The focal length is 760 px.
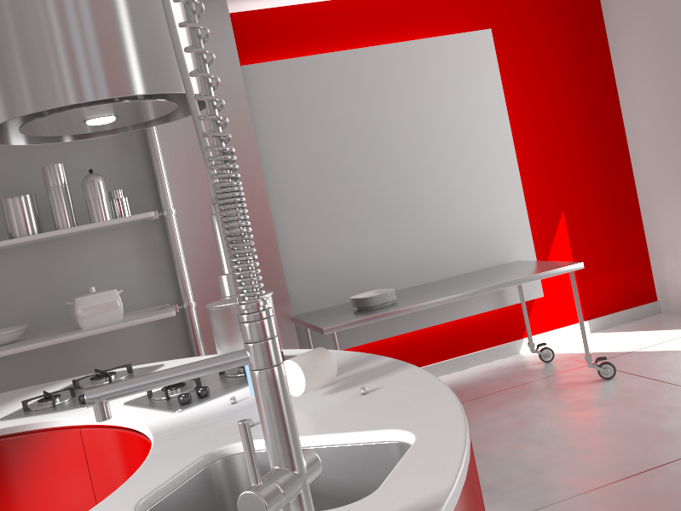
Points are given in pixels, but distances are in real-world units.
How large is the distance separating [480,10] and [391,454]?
14.7 feet

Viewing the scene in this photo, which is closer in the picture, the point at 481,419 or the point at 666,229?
the point at 481,419

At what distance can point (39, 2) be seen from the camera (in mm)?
1810

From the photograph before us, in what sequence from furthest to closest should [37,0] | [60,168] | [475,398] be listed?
[475,398]
[60,168]
[37,0]

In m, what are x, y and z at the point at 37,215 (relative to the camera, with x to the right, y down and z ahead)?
(-1.51, -0.20, 3.78)

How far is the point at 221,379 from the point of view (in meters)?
2.04

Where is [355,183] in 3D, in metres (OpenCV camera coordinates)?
(0.09, -0.44, 4.67)

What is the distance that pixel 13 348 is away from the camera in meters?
3.60

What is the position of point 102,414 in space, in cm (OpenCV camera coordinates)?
(-26, 17, 84)

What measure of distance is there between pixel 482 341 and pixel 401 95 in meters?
1.78

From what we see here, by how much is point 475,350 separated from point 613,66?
232cm

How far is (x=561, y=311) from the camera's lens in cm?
542

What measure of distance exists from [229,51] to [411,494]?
3.74 meters

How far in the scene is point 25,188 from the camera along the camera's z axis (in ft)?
13.6

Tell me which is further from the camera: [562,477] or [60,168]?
[60,168]

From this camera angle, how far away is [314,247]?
15.1ft

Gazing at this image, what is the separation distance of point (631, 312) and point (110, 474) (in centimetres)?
454

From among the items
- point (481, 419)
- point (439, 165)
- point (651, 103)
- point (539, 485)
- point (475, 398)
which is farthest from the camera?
point (651, 103)

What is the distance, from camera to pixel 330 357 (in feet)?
5.40

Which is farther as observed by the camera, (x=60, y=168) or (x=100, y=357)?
(x=100, y=357)

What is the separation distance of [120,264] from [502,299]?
2.41 meters

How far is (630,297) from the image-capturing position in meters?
5.58

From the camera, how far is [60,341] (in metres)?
3.65
